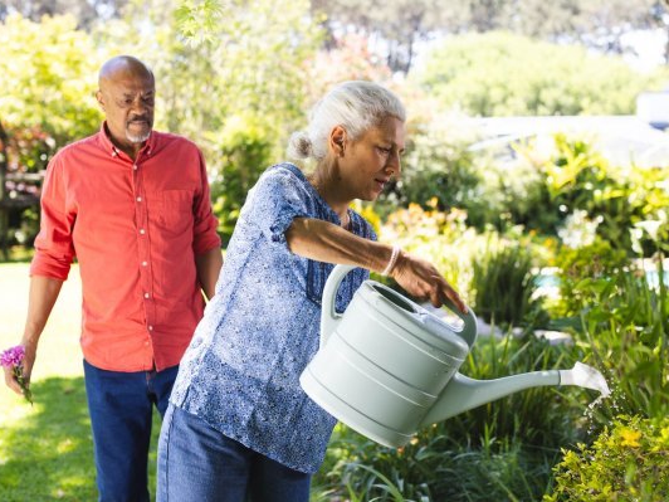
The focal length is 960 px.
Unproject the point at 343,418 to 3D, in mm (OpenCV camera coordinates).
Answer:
(15, 269, 1550)

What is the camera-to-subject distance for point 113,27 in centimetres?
1432

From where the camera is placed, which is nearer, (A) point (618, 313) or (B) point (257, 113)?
(A) point (618, 313)

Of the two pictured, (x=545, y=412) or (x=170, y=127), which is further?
(x=170, y=127)

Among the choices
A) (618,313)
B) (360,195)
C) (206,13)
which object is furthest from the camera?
(618,313)

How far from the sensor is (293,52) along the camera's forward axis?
603 inches

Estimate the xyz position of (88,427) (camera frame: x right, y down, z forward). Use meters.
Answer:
(-1.21, 0.86, 4.73)

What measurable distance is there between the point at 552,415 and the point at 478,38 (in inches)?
1378

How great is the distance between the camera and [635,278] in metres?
4.61

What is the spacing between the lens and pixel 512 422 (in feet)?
11.9

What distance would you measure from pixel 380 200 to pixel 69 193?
1001cm

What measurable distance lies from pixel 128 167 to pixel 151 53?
11.5m

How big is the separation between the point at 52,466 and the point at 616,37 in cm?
4024

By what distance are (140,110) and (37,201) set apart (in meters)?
9.82

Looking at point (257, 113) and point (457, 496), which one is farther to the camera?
point (257, 113)

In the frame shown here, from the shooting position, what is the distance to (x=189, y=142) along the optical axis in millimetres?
2820

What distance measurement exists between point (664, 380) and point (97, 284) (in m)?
1.59

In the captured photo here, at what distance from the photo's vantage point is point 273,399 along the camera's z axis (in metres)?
1.77

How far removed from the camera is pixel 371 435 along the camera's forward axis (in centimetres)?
156

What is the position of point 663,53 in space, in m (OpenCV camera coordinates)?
(13.62, -8.18, 39.74)

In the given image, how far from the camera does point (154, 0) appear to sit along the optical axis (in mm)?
14498

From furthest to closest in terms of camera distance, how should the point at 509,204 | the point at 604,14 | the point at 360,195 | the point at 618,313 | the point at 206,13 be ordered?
the point at 604,14 > the point at 509,204 > the point at 618,313 > the point at 206,13 > the point at 360,195

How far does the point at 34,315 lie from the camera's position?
2626 millimetres
